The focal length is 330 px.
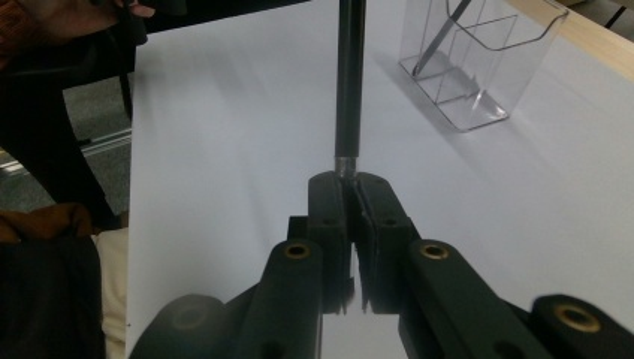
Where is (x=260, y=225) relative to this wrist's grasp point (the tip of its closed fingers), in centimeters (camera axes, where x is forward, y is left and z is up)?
(14.6, 5.3, -3.0)

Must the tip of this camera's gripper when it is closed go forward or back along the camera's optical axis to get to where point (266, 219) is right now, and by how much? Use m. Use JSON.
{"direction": "forward", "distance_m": 0.149}

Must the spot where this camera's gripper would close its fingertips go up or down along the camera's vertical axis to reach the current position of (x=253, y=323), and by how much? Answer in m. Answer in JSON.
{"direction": "down", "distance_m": 0.016}

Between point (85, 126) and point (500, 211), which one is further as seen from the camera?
point (85, 126)

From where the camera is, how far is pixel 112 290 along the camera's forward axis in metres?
0.32

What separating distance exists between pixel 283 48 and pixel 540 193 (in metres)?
0.32

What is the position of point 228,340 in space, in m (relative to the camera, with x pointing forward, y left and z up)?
(0.053, 0.015, -0.027)

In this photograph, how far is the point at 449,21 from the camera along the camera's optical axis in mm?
266

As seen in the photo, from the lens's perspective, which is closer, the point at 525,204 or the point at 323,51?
the point at 525,204

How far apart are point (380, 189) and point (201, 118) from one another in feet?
0.95

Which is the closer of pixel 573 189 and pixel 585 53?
pixel 573 189

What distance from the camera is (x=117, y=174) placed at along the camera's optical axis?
1.14 metres

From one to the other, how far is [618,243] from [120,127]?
1.48 meters

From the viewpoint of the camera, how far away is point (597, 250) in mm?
227

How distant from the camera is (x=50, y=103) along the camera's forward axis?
0.38 metres

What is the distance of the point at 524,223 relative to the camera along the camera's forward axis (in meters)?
0.24

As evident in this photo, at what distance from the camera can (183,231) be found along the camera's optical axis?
26.0cm

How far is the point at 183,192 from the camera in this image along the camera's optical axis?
283 mm

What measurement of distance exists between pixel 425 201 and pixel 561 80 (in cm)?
22.0

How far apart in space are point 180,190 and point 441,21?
269 millimetres

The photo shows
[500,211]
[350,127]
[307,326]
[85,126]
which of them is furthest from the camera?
[85,126]

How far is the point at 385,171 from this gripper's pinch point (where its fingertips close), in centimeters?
17.8

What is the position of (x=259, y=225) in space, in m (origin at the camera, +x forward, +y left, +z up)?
(0.259, 0.045, -0.037)

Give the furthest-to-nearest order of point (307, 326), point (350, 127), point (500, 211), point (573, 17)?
point (573, 17)
point (500, 211)
point (350, 127)
point (307, 326)

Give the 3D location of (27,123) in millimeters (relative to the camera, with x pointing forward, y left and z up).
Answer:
(374, 335, 64)

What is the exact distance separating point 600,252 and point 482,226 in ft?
0.25

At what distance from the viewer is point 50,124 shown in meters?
0.39
